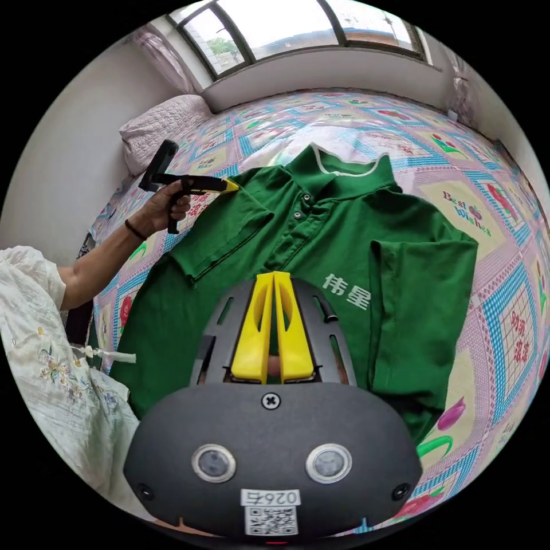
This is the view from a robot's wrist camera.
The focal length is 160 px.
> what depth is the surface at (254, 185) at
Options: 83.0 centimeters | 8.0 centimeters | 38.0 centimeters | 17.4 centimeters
38.0 centimeters
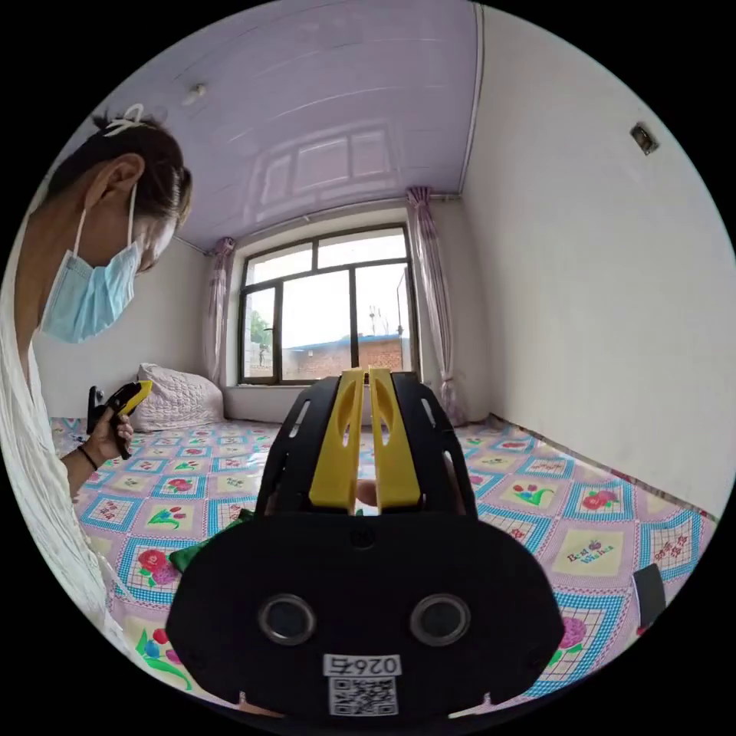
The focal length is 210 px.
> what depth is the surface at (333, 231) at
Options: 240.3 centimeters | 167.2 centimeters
240.3 centimeters
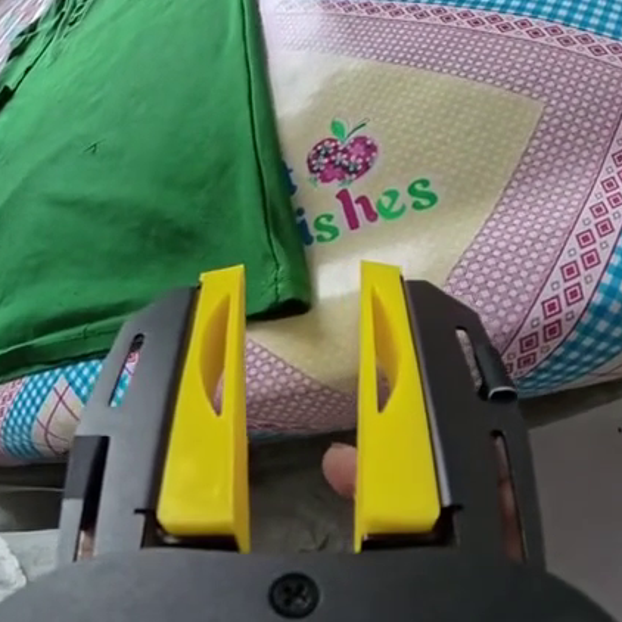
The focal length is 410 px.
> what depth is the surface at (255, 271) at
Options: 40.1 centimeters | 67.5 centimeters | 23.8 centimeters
23.8 centimeters
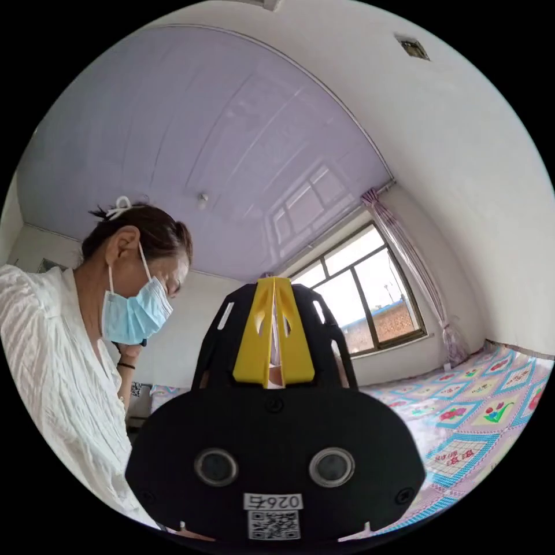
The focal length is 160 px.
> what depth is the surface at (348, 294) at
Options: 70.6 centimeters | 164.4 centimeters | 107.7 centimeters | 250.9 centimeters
250.9 centimeters
